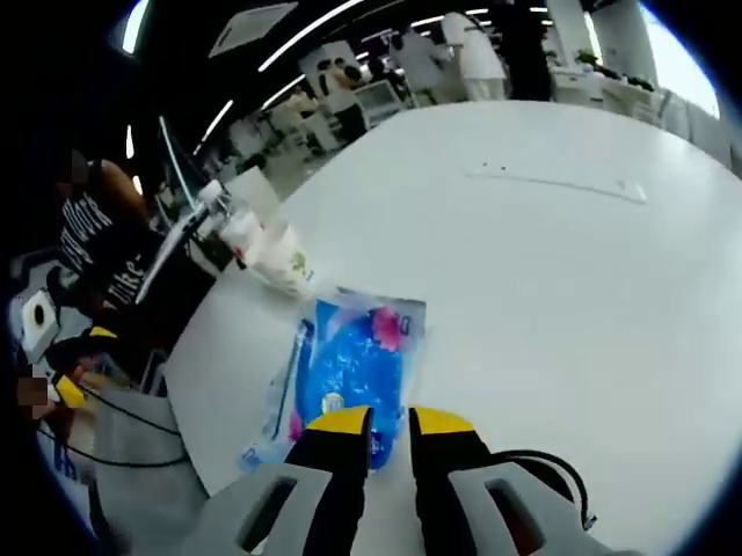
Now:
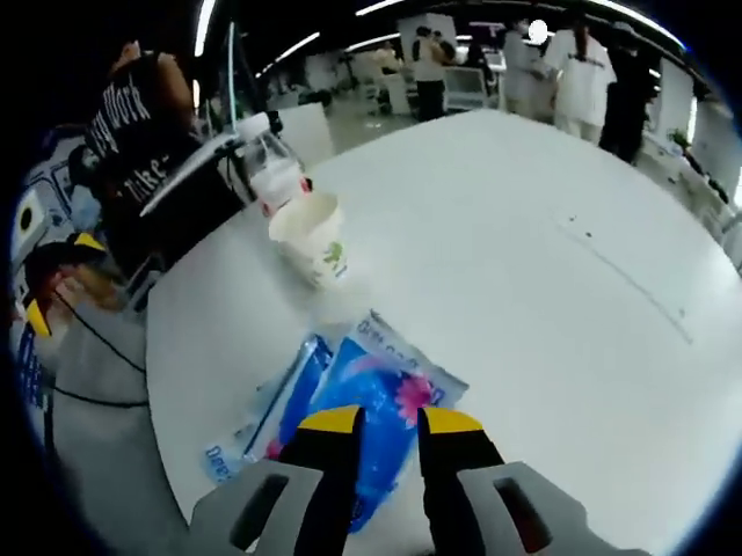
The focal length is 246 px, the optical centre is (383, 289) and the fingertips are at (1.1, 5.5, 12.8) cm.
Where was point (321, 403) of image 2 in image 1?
[318, 368]
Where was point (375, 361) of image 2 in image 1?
[348, 312]
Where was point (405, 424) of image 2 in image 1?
[388, 353]
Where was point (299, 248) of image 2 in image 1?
[271, 264]
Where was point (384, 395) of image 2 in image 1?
[366, 339]
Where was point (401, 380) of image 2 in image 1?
[371, 318]
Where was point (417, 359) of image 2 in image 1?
[380, 301]
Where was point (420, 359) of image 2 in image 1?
[382, 300]
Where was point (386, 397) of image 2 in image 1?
[368, 340]
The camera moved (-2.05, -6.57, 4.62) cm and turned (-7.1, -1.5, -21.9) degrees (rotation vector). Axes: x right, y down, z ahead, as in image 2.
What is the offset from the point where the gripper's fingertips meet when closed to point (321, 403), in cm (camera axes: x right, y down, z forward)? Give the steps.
Same point in image 1: (318, 368)
Lens distortion: too large to triangulate
Depth ≈ 15.4 cm
Right of the camera ≈ -4.3 cm
Down from the camera ≈ 8.0 cm
Offset = (right, down, depth) - fingertips = (-4.3, 8.0, 15.4) - (1.1, 5.5, 12.8) = (-5.4, 2.5, 2.6) cm
Would closing now pinch that exact spot? no
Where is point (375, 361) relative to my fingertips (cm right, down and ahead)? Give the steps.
Same point in image 1: (348, 312)
Lens distortion: small
With the camera's turn undone = (348, 312) rotated by (7.1, 1.5, 21.9) degrees = (354, 269)
Shift in y = 269 - 361 = -92 px
Pixels from centre = 269 - 289 = -20 px
Depth = (focal length × move down - pixels from centre × move ahead) / shift = (246 × (-6.57) - (-20) × 4.62) / (-92) = (-1616.22 - (-92.4)) / (-92) = -1523.82 / (-92) = 16.6 cm
Right of the camera = (x - centre x) × depth / focal length = (375 - 383) × 16.6 / 246 = -0.5 cm
Down from the camera = (y - centre y) × depth / focal length = (361 - 289) × 16.6 / 246 = 4.9 cm
Offset = (right, down, depth) - fingertips = (-0.5, 4.9, 16.6) - (1.1, 5.5, 12.8) = (-1.6, -0.6, 3.8) cm
Would closing now pinch that exact spot? no
